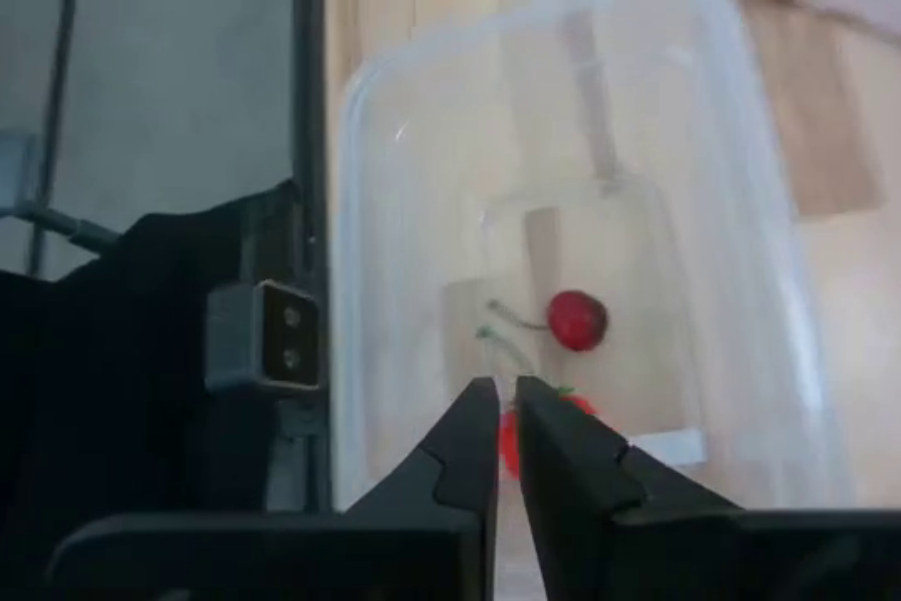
<question>What is the separation between the fingertips and the cherry at 576,309?</question>
<answer>Distance is 11.3 cm.</answer>
